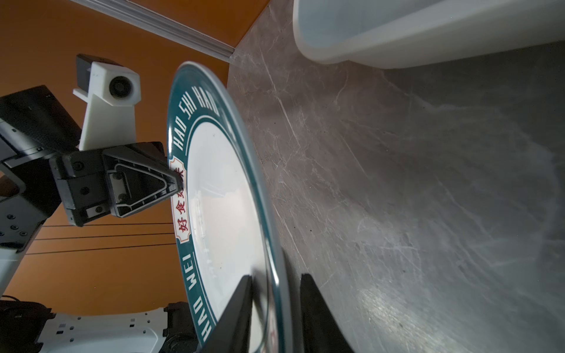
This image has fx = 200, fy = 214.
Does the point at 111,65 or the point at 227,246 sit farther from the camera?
point at 111,65
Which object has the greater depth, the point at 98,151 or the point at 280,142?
point at 280,142
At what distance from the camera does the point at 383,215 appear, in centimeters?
18.9
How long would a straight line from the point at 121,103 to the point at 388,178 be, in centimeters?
26.6
